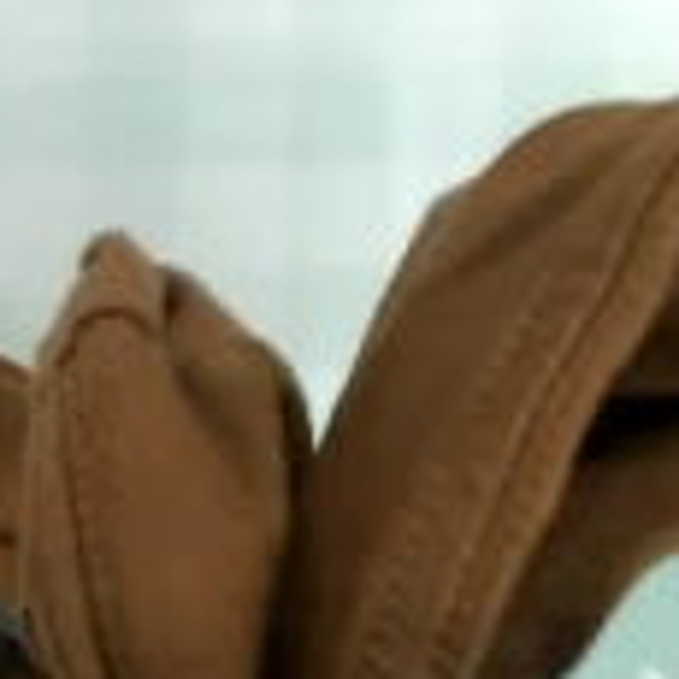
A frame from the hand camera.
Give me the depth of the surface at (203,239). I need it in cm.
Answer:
52.8 cm.
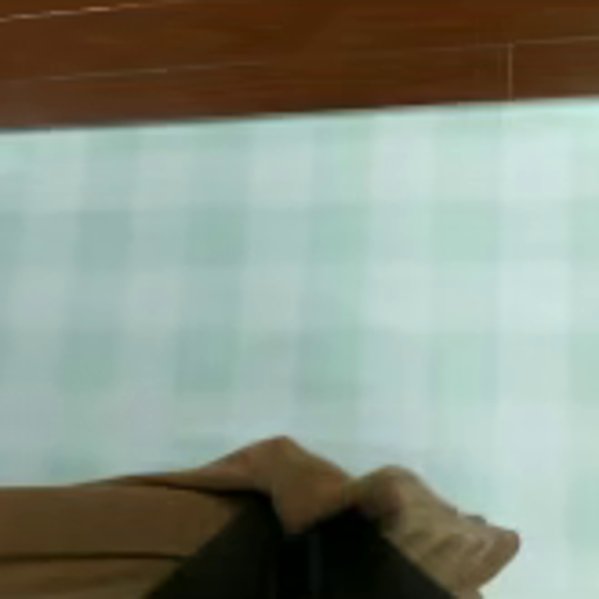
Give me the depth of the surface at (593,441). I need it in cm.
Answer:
46.4 cm.
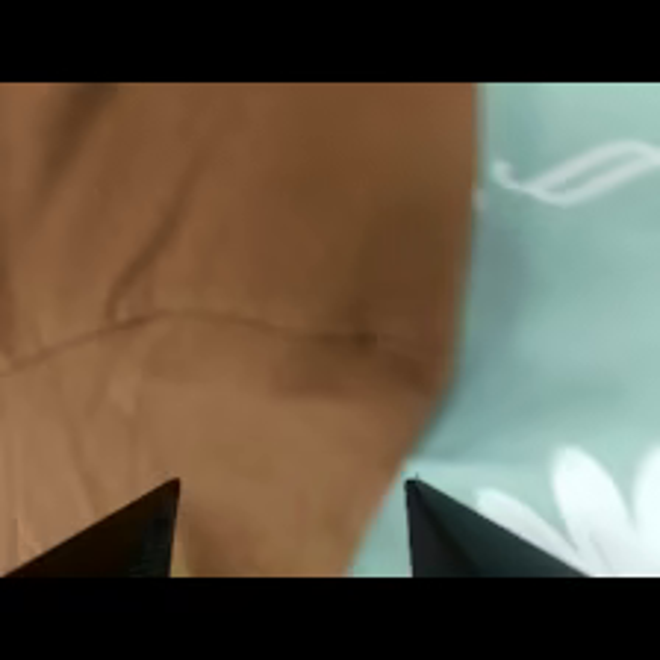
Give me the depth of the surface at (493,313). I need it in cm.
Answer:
14.8 cm.
